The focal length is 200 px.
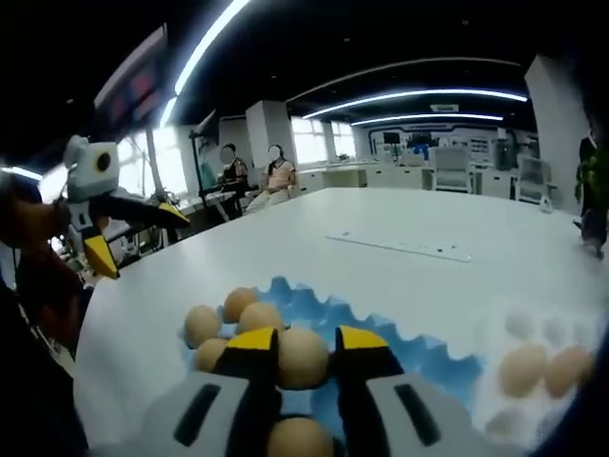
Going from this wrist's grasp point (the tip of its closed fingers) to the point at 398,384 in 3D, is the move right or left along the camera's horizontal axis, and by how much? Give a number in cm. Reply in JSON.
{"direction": "right", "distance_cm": 1.7}

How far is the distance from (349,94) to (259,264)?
4.961m

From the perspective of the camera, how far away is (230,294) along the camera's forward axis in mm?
185

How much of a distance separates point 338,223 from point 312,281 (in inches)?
9.72

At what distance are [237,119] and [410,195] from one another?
197.27 inches

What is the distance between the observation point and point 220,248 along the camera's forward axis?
0.448 meters

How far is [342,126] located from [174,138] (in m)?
4.817

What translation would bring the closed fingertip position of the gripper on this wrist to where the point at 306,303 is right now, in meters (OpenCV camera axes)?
(-0.011, 0.013, 0.066)

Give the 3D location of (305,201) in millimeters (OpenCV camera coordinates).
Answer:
(-4, -142, 819)

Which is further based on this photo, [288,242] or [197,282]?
[288,242]

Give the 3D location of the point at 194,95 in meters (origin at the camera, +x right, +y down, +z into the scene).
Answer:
(-2.099, -2.615, 2.604)

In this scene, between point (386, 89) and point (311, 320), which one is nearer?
point (311, 320)

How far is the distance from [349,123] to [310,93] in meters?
2.280

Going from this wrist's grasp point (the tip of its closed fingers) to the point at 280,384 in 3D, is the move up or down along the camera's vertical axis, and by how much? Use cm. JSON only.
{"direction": "down", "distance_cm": 3.4}

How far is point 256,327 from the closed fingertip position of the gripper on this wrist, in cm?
5.2

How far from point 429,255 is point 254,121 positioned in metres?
4.565

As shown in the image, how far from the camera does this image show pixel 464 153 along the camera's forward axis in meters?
1.501

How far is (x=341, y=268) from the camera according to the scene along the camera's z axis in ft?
0.958

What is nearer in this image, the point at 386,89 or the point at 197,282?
the point at 197,282

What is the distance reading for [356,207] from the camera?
24.22 inches

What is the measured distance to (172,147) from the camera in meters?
3.322

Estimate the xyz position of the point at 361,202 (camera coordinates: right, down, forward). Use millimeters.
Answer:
(187, -115, 668)

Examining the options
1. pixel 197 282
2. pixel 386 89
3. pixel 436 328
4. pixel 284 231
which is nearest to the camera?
pixel 436 328

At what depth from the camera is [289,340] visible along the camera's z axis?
11.5 centimetres

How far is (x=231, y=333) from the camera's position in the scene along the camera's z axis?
145 millimetres

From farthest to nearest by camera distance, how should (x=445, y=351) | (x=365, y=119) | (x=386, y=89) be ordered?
(x=365, y=119) → (x=386, y=89) → (x=445, y=351)

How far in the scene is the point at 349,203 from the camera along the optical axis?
2.202ft
